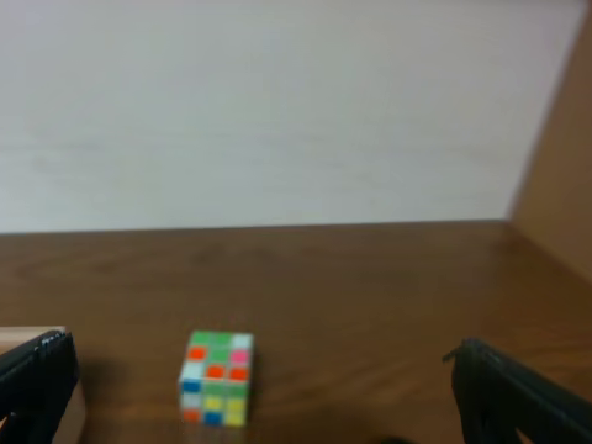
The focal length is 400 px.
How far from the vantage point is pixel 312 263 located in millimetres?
591

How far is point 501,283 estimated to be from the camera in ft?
1.914

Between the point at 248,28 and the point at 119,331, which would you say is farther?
the point at 248,28

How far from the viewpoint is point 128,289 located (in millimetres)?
497

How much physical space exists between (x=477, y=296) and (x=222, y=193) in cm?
39.5

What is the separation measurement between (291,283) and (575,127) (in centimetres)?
49.6

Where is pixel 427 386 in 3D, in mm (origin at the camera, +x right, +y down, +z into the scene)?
(128, 162, 407)

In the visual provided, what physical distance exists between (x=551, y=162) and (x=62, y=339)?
76.8cm

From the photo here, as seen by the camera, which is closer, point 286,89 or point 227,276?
point 227,276

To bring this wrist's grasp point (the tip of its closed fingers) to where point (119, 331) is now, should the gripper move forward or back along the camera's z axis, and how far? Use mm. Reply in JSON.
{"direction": "forward", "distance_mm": 337}

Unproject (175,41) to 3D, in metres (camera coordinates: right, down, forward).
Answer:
(-0.162, -0.243, 0.522)

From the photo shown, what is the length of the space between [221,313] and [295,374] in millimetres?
120

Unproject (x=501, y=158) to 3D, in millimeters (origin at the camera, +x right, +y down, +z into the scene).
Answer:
(349, -109, 717)

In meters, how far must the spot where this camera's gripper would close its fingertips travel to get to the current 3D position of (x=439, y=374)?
0.382

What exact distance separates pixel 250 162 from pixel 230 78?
0.129 metres

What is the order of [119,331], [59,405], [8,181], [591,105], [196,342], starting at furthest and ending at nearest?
[591,105] → [8,181] → [119,331] → [196,342] → [59,405]

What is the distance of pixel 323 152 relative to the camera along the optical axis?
2.105 ft

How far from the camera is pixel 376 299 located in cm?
52.6

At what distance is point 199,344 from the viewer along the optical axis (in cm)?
35.1

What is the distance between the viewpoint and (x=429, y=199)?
0.724 metres

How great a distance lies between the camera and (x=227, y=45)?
1.769 ft

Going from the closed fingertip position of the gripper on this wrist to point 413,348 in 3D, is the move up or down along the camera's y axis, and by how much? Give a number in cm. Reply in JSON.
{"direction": "down", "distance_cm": 10.5}

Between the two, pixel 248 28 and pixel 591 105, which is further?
pixel 591 105

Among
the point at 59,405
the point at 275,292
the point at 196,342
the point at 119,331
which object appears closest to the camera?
the point at 59,405

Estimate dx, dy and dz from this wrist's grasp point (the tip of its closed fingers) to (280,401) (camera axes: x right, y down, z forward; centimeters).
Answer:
(-0.6, 13.3, 27.9)

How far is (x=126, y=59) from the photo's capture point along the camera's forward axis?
0.519 metres

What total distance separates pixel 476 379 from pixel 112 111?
57.7 cm
